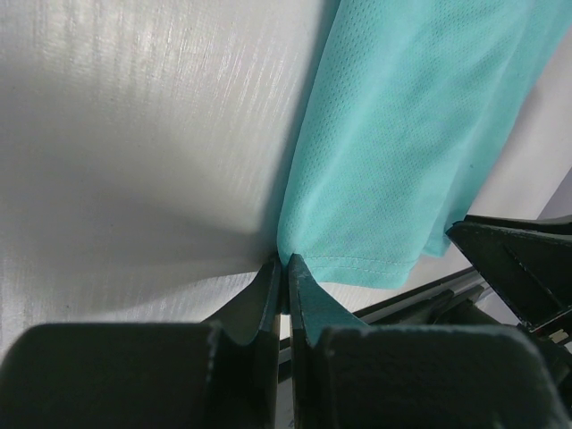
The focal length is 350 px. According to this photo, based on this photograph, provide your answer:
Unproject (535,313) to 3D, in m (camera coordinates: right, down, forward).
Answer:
(0.163, 0.061, 0.229)

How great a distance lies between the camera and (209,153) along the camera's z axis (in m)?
0.103

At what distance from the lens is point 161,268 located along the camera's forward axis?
0.113 m

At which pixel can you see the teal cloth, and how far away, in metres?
(403, 152), 0.164 metres

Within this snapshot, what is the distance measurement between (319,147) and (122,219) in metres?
0.068

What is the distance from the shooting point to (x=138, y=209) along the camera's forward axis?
97 millimetres

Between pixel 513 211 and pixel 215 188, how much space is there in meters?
0.431

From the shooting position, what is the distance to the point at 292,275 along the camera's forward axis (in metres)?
0.114

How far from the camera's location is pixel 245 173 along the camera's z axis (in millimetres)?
116

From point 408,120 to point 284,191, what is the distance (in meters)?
0.068

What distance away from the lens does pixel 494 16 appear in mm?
154

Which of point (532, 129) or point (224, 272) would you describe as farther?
point (532, 129)

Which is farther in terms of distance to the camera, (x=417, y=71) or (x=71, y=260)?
(x=417, y=71)

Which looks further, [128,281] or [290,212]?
[290,212]

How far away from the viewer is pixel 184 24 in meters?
0.080

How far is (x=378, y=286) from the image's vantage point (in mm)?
196

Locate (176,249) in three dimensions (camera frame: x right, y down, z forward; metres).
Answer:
(-0.036, 0.010, 0.114)
